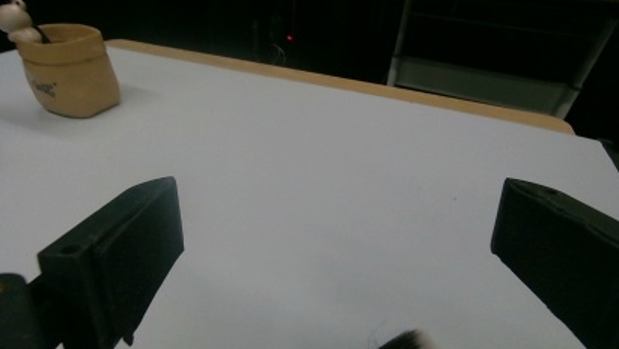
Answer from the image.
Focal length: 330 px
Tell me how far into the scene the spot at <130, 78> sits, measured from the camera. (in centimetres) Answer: 42.9 cm
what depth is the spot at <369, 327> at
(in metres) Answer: 0.172 m
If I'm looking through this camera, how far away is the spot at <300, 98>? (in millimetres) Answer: 399 mm
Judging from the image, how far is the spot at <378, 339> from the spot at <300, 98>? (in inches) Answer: 11.7 in
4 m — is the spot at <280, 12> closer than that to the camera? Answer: yes
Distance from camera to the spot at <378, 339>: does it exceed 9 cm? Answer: yes
